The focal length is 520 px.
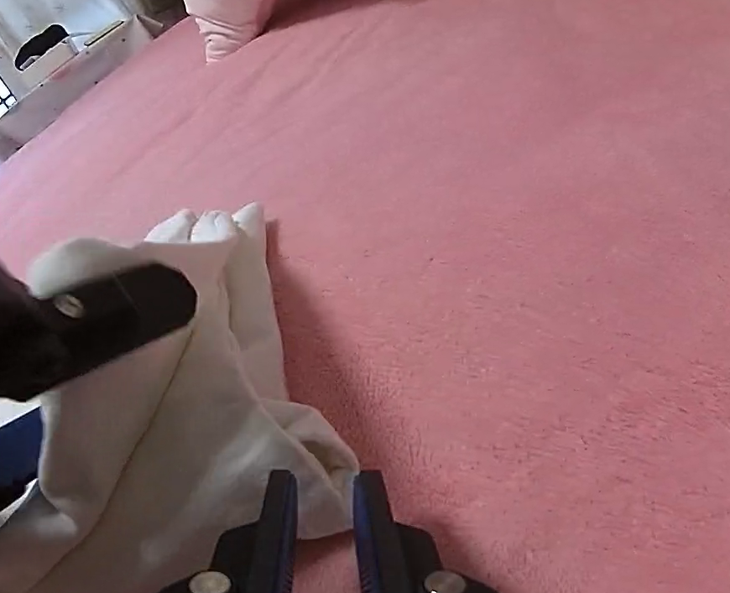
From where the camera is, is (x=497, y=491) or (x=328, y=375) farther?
(x=328, y=375)

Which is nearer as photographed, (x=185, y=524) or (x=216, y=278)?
(x=185, y=524)

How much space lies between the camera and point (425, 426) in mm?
152

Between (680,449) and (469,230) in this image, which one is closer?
(680,449)

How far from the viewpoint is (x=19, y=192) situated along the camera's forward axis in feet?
2.41

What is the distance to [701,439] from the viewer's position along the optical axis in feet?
0.36

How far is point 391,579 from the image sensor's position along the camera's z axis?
78mm

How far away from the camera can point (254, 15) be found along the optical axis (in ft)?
2.18

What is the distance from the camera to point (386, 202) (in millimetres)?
252

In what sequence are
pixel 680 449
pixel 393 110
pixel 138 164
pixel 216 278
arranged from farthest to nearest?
pixel 138 164
pixel 393 110
pixel 216 278
pixel 680 449

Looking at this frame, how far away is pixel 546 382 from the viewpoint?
0.15 meters

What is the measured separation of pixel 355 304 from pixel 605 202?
0.367 ft

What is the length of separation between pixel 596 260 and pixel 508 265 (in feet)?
0.11

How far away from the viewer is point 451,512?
0.13 metres

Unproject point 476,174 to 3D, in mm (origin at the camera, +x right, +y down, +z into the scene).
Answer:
(54, -60, 241)

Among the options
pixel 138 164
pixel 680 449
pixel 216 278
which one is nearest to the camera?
pixel 680 449

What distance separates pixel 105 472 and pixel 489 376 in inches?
4.65

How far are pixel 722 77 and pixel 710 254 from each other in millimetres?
164

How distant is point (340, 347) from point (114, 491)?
9.7 cm

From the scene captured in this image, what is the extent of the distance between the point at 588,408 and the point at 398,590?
3.33 inches

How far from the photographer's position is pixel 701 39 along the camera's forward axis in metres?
0.27

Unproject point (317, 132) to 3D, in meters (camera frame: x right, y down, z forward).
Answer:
(-0.032, -0.118, 0.355)

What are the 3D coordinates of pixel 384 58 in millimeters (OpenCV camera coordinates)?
(20, -213, 423)
